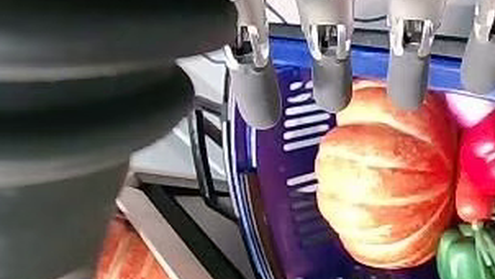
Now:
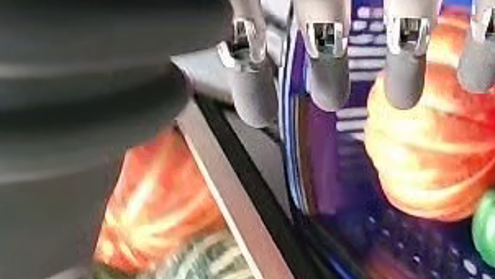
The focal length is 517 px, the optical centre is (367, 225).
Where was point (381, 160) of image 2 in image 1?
[337, 221]
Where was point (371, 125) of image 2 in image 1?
[322, 190]
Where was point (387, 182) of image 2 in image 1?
[348, 242]
